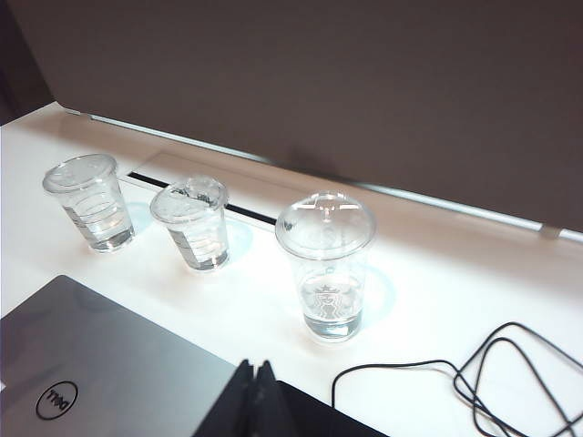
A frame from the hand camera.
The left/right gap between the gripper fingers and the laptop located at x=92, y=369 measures 211 mm to the left.
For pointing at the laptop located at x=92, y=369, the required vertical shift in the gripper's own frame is down.
